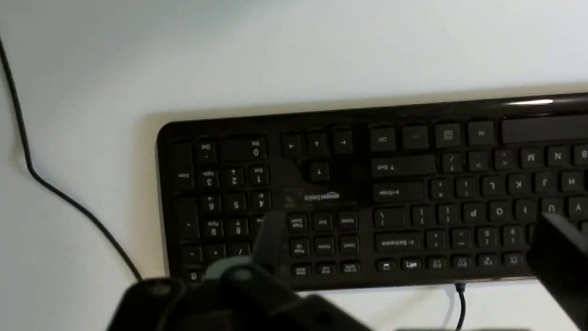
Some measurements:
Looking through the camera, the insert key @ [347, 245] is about 343 mm away.
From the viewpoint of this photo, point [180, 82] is 358 mm away.
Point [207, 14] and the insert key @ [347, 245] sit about 202 mm from each other.
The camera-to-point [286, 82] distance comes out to 351 mm.
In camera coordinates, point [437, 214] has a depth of 335 mm.
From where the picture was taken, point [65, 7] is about 359 mm away.
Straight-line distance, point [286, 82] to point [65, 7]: 174 mm.
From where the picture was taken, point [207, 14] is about 349 mm away.
